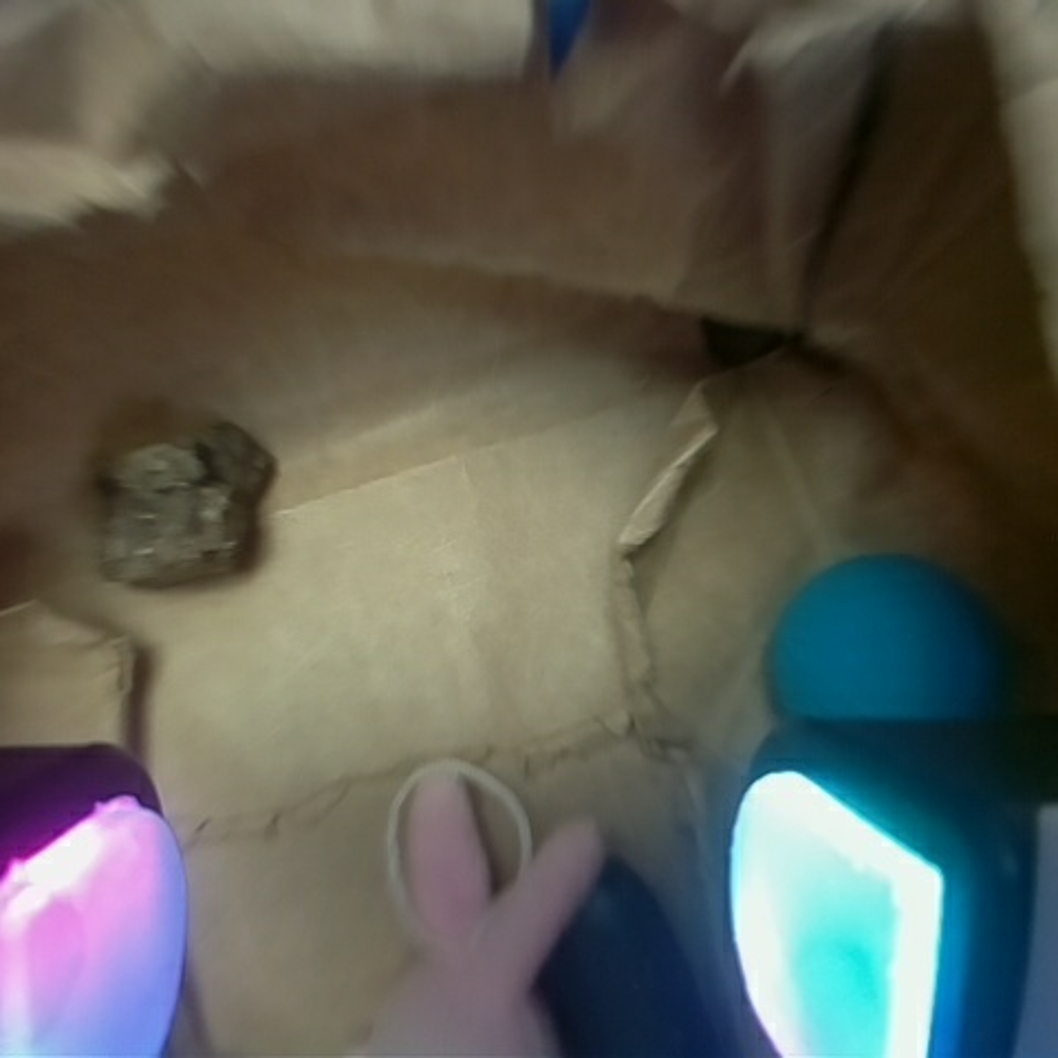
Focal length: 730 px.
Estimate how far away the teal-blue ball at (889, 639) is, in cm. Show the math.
Physical size ≈ 3.7 cm
Edges: (774, 639), (1003, 639)
Size in the image = 1003 − 774 = 229 px
Distance from the camera = focal length × physical size / size in the image = 730 × 3.7 / 229 = 11.8 cm
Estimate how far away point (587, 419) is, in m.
0.16
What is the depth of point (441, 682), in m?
0.15
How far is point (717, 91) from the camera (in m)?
0.08
